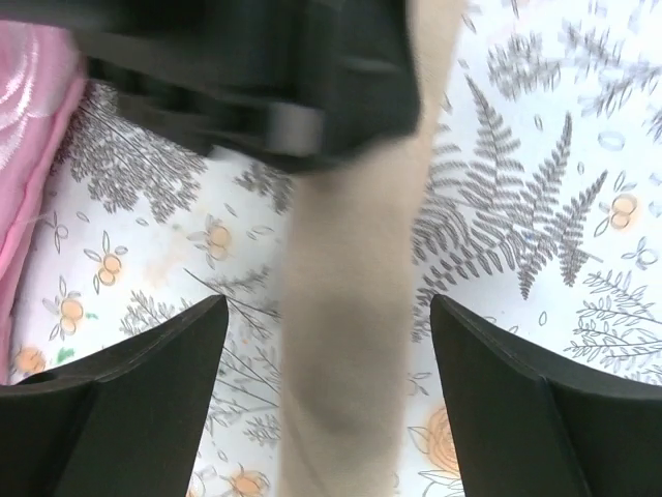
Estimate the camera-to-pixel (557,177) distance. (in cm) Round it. about 17 cm
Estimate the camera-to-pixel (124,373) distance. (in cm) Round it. about 8 cm
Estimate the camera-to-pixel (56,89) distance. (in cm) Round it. about 17 cm
